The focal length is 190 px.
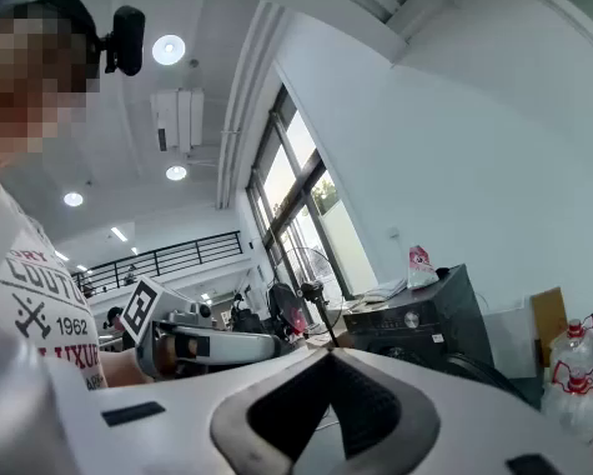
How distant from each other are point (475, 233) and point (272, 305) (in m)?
3.60

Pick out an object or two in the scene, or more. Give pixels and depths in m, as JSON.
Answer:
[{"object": "machine", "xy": [417, 323], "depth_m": 0.558}]

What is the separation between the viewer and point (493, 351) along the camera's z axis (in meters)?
0.60

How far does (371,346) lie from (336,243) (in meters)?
1.88

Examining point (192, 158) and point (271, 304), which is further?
point (192, 158)

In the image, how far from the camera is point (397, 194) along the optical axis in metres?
1.33

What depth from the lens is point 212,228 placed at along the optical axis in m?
5.61

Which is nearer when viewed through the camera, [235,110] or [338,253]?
[338,253]

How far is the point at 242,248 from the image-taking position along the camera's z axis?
5.63 m

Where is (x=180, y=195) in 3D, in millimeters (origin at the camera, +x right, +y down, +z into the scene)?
(-3560, -1288, 5482)

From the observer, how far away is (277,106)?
3322 millimetres

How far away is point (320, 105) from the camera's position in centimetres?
191.4

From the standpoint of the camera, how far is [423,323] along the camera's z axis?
1.791 ft

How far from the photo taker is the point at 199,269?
487.5 centimetres

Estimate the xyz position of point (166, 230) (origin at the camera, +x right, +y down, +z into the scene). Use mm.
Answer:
(-3683, -235, 5012)

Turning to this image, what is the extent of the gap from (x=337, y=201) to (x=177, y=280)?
4.54 meters

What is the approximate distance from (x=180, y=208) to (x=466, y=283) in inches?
256.15

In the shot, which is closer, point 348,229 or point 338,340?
point 338,340
